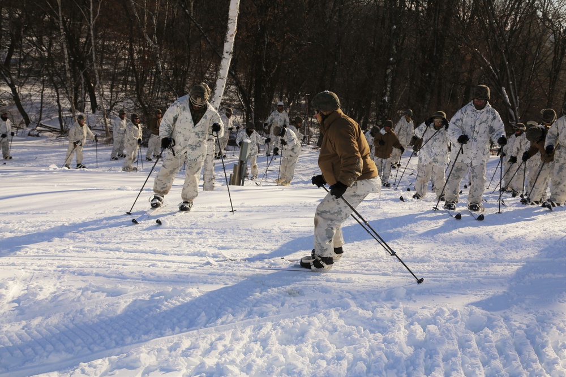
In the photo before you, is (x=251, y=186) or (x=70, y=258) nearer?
(x=70, y=258)

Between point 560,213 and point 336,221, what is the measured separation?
5205 mm

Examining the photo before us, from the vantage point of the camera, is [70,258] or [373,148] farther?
[373,148]

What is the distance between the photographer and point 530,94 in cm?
2244

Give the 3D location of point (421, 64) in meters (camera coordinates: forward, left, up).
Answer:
(21.14, -6.70, 6.00)

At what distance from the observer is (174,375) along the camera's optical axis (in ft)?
8.45

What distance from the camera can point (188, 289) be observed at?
3.69 metres

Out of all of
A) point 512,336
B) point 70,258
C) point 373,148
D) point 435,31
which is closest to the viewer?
point 512,336

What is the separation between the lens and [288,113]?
80.2 ft

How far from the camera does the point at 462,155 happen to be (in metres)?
6.98

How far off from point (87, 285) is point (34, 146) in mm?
18672

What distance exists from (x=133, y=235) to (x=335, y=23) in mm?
20067

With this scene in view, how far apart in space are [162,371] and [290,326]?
94cm

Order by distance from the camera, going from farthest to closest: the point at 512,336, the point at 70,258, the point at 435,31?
the point at 435,31 → the point at 70,258 → the point at 512,336

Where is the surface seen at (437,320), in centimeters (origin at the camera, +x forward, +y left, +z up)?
(322, -114, -98)

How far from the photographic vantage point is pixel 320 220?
13.2 feet

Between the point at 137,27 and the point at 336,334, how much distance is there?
73.7 feet

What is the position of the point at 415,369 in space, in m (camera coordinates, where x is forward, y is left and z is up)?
(2.71, -0.82, -1.12)

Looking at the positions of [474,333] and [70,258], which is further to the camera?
[70,258]

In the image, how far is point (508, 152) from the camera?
492 inches

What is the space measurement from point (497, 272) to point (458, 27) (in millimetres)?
18714

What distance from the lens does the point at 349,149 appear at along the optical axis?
373cm

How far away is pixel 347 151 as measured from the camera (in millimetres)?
3734
